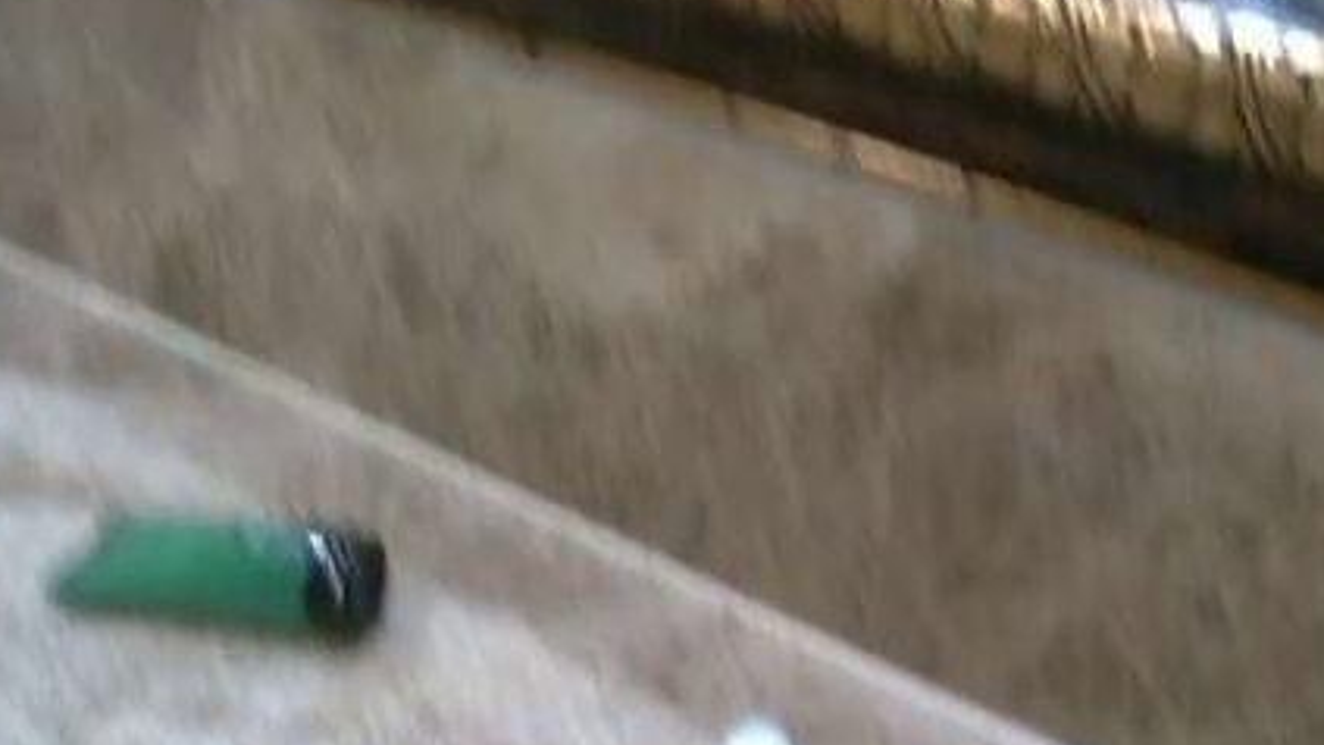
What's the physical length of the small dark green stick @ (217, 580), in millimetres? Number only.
99
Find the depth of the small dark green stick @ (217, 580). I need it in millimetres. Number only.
318
